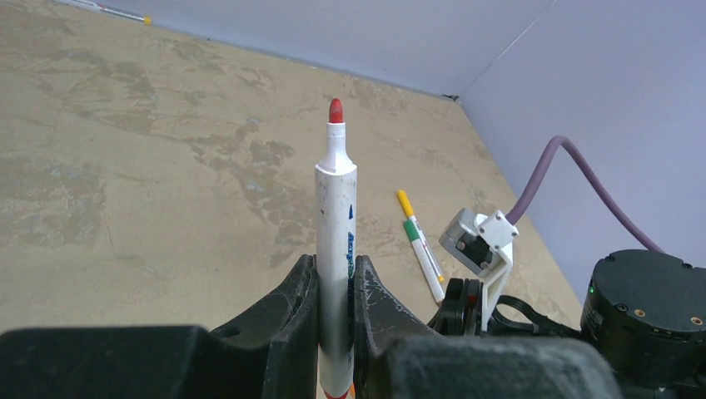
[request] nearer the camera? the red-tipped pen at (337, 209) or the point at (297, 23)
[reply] red-tipped pen at (337, 209)
